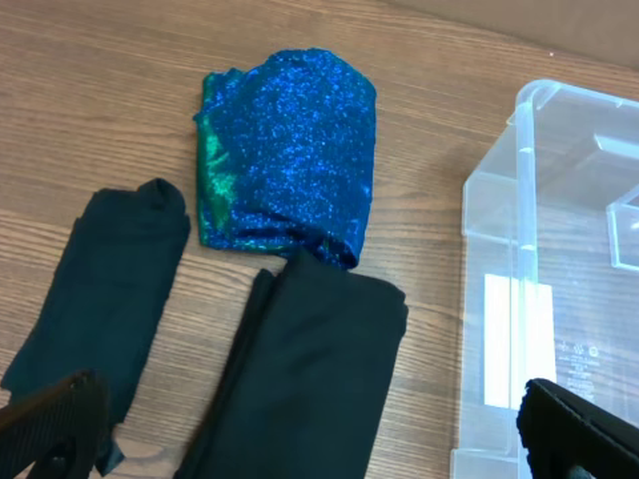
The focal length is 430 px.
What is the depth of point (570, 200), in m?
0.467
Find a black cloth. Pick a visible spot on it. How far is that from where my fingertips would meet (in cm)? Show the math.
Where the fingertips would meet: at (307, 393), depth ≈ 9.5 cm
Black cloth: at (290, 421), depth ≈ 31.9 cm
Forward = object depth - fingertip depth = 31.9 - 9.5 = 22.4 cm
Right of the fingertips ≈ -1.4 cm
Down from the fingertips ≈ 10.0 cm
Total distance = √(forward² + right² + down²) = √(22.4² + (-1.4)² + 10.0²) = 24.6 cm
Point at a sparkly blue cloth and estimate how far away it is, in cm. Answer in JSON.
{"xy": [285, 120], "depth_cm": 37.9}
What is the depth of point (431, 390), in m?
0.391
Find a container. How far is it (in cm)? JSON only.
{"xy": [601, 184], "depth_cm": 43.7}
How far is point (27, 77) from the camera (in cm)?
43.9
